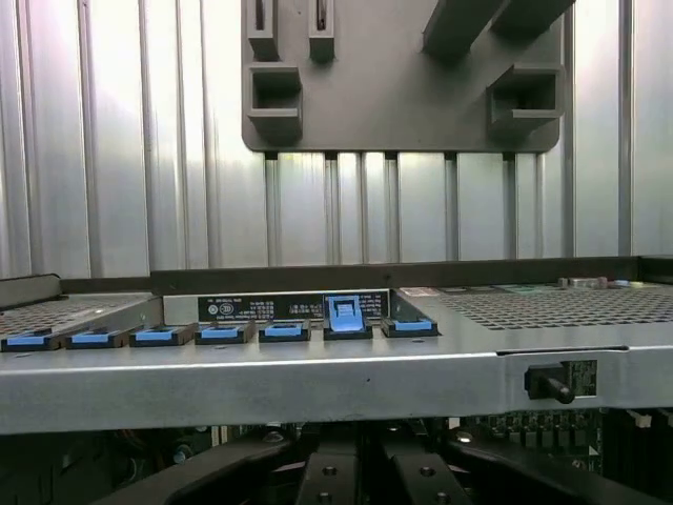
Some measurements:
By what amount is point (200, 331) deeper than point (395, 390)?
2.1 centimeters, approximately.
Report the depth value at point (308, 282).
Looks like 26.1 centimeters.
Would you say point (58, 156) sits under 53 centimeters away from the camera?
yep
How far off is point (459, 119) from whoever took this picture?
Maybe 27.0 centimeters.
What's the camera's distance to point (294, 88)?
Roughly 24.5 centimeters from the viewpoint.
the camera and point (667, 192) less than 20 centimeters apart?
nope
